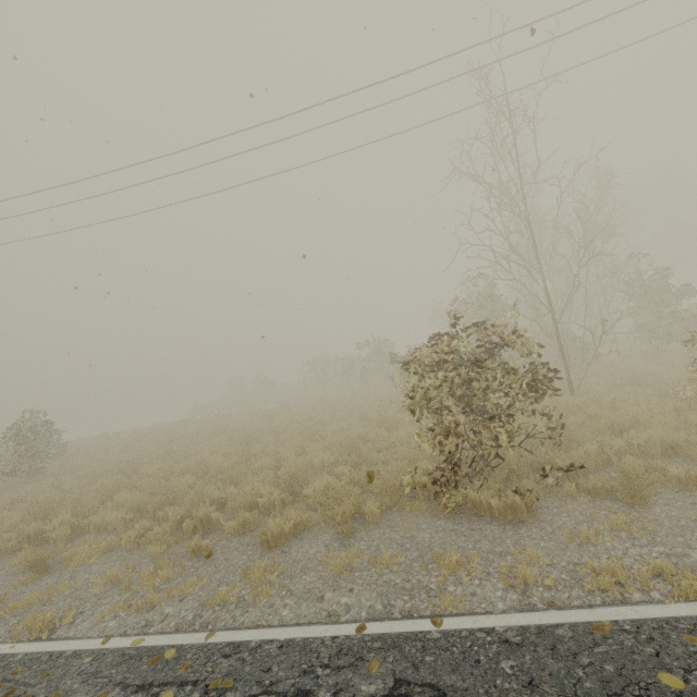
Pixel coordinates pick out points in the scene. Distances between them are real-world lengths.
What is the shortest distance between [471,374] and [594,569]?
2.83 m

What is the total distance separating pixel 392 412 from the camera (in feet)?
42.5

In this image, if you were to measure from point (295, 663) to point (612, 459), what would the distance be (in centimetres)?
654

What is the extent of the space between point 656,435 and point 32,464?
872 inches

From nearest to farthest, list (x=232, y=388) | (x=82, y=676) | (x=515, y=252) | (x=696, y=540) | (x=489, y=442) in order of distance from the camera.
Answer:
(x=82, y=676)
(x=696, y=540)
(x=489, y=442)
(x=515, y=252)
(x=232, y=388)

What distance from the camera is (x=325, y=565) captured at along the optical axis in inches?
198

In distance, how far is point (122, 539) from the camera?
24.0 ft

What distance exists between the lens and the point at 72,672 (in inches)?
148

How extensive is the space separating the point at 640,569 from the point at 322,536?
4.28 metres

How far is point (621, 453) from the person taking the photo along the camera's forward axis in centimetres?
688

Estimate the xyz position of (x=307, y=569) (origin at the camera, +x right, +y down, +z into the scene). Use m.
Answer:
(-0.60, 3.22, 5.09)

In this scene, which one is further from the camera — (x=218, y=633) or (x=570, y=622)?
(x=218, y=633)

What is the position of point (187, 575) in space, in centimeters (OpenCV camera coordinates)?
(-255, 361, 554)

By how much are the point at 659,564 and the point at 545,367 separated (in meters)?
3.12

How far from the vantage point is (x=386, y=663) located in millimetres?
3133

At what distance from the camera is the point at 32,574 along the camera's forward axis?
640 cm

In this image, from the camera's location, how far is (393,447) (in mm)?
10109

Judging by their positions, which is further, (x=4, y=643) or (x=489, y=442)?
(x=489, y=442)

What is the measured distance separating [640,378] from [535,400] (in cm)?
754

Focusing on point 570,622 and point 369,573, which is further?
point 369,573

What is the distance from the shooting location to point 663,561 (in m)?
3.68

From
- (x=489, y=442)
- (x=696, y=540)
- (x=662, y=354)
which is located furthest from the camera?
(x=662, y=354)
